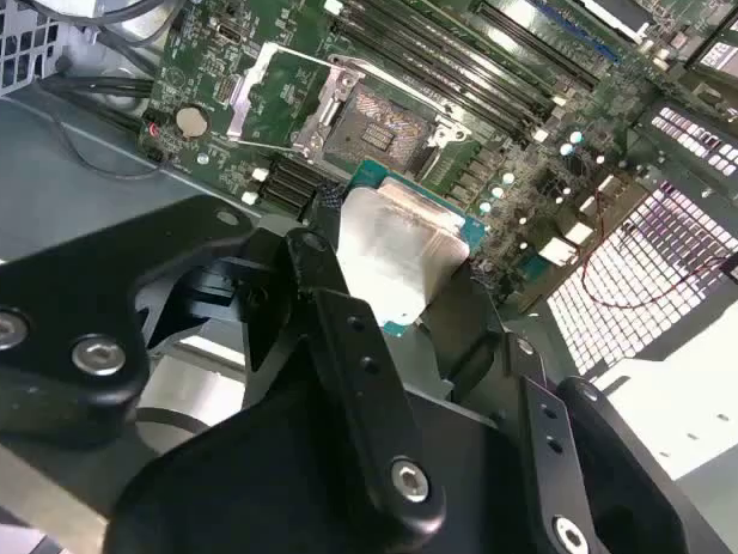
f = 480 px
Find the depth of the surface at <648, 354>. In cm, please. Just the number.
24.7

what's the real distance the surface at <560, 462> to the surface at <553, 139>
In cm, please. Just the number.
28.1

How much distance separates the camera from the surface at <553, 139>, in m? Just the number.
0.317

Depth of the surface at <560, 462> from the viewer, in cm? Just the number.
8.1

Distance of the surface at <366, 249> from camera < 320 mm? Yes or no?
Yes.

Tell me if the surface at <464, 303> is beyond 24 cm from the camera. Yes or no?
No.

